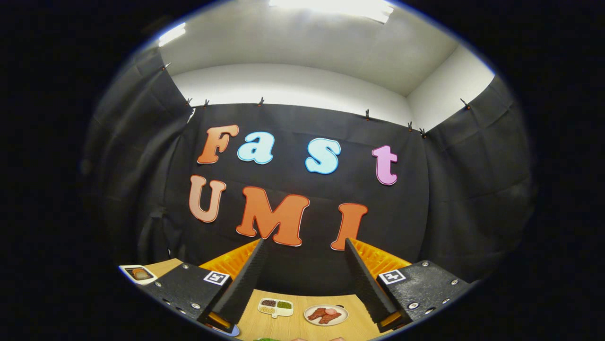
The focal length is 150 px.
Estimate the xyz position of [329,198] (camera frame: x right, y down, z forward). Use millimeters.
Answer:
(119, 133, 807)

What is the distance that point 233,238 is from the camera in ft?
2.386

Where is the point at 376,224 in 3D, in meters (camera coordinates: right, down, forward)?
(0.382, 0.300, 0.759)

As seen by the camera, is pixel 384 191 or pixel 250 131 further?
pixel 250 131

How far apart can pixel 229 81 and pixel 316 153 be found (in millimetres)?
2252

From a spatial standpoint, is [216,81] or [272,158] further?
[216,81]

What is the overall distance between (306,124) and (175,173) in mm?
1087

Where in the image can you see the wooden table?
[293, 327]

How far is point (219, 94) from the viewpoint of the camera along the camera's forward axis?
169.1 cm

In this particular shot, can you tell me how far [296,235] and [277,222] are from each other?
0.122 m

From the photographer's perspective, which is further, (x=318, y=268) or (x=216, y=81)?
(x=216, y=81)

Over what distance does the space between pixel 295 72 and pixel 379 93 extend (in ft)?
4.794

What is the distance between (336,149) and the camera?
0.938 metres

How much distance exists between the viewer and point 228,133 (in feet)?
3.370

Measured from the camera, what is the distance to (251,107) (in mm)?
1195

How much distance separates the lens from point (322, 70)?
2094 millimetres

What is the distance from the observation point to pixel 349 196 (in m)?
0.814

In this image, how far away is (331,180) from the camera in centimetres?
84.8

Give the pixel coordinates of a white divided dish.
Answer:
[275,307]
